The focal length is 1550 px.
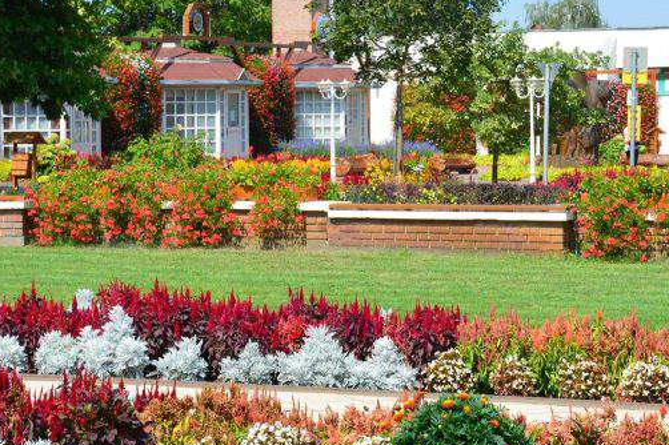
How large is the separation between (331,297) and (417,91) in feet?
102

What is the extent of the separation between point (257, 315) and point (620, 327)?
256 centimetres

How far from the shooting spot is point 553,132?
42.0 m

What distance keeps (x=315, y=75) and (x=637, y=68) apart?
20.3m

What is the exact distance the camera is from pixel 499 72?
123 feet

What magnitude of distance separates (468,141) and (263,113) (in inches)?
266

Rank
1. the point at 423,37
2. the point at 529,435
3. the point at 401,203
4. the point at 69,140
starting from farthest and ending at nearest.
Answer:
1. the point at 69,140
2. the point at 423,37
3. the point at 401,203
4. the point at 529,435

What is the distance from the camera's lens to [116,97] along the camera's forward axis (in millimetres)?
39569

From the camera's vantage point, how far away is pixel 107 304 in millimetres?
11516

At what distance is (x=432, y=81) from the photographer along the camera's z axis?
32760 millimetres

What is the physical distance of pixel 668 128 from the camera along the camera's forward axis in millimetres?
55132

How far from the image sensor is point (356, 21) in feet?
100

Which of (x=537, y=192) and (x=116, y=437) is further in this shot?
(x=537, y=192)

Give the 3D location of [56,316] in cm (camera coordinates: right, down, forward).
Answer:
(-199, 67, 1122)

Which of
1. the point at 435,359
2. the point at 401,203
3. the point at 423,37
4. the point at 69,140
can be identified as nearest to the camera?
the point at 435,359

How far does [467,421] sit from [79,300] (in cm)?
492

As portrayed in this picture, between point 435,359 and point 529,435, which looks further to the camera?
point 435,359

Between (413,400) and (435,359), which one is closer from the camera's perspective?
(413,400)

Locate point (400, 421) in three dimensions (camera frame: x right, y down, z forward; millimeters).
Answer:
(320, 962, 7562)

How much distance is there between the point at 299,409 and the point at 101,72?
32333 millimetres

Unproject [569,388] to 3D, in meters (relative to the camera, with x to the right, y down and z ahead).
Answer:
(1.48, 1.04, 9.79)

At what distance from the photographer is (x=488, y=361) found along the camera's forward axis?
10.2m

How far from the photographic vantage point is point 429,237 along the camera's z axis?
63.3 feet
